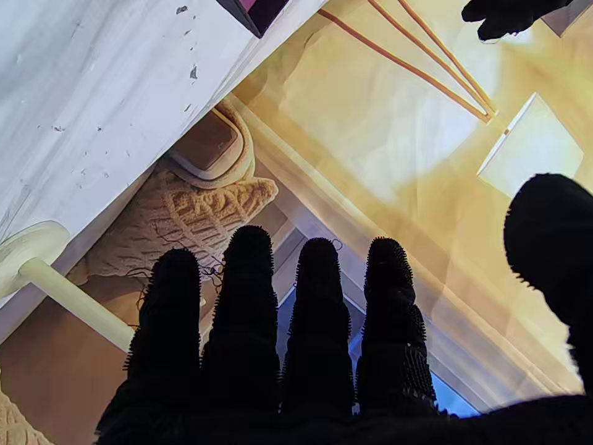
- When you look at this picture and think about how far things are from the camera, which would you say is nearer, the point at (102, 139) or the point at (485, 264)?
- The point at (102, 139).
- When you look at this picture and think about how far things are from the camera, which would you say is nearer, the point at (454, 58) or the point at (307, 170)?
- The point at (307, 170).
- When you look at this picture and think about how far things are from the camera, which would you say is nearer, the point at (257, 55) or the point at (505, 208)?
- The point at (257, 55).
